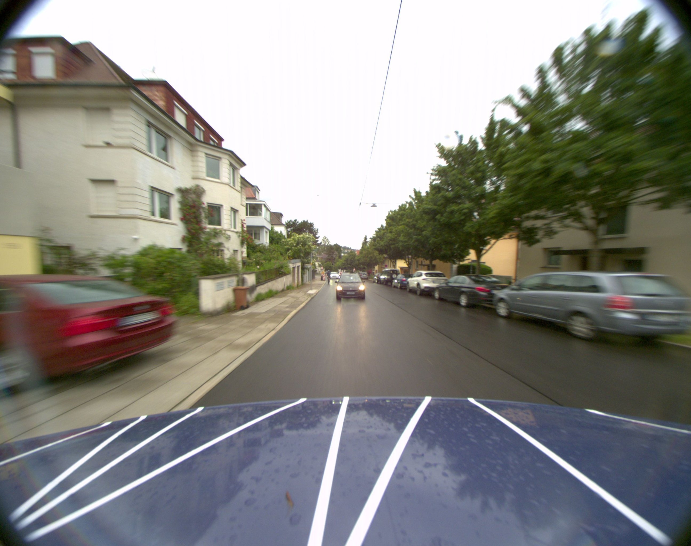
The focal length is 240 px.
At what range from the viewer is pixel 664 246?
8971mm

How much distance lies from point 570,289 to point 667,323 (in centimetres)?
156

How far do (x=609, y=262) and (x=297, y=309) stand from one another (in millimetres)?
13966

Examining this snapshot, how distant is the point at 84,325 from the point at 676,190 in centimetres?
1295

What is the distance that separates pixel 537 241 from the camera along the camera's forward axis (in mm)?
12049

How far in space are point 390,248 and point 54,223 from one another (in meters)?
27.0

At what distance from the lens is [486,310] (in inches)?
420

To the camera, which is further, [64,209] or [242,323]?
[64,209]

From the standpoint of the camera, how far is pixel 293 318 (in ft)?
28.6

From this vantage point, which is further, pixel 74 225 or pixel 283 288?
pixel 283 288

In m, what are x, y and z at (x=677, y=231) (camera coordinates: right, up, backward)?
(11.77, 1.59, -8.65)

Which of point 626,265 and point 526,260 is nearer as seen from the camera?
point 626,265

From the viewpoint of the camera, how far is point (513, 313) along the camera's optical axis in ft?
25.7

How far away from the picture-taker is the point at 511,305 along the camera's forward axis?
7807 millimetres

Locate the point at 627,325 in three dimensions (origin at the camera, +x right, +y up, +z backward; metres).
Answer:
(5.56, -0.99, -4.81)

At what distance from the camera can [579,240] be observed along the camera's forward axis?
39.5 feet

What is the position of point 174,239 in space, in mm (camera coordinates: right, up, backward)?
(-9495, 1998, -13350)

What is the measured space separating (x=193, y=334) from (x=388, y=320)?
5850 mm

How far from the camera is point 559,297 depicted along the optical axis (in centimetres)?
623

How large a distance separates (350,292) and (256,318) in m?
5.88

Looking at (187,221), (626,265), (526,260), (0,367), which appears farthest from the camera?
(526,260)

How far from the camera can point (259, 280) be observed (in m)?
13.2

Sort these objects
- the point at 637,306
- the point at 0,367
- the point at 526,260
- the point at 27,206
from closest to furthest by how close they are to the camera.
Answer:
the point at 0,367 < the point at 637,306 < the point at 27,206 < the point at 526,260
